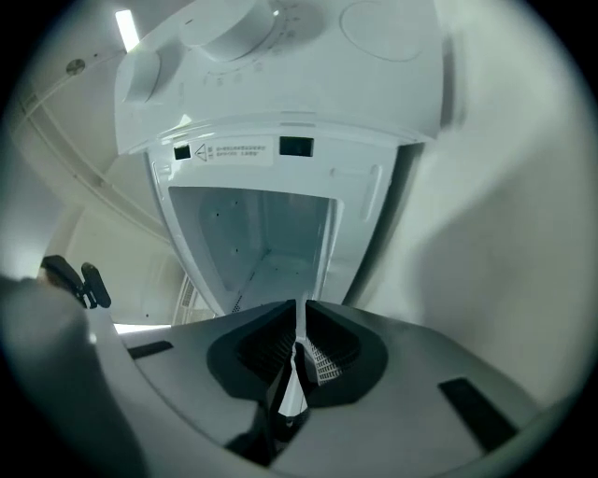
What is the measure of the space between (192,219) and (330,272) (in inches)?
6.98

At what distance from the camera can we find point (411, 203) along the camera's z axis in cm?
8.4

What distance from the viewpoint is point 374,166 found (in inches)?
3.06

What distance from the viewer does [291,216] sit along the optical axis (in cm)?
39.6

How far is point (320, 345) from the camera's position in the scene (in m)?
0.09

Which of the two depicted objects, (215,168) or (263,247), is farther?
(263,247)

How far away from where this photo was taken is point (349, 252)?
0.12 metres

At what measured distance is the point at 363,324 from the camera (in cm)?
6.7

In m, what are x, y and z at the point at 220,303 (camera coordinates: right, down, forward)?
(-0.158, 0.133, 0.237)

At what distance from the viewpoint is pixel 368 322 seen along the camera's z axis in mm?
69

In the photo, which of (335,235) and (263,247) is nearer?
(335,235)

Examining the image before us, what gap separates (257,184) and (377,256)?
12.5cm

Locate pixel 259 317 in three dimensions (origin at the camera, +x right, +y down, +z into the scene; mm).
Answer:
(-25, 49, 76)

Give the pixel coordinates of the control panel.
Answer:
(242,56)

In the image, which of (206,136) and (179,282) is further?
(179,282)

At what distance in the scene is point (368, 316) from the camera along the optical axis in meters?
0.08

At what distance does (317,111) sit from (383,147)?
0.166 ft

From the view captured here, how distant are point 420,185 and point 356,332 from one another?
99mm
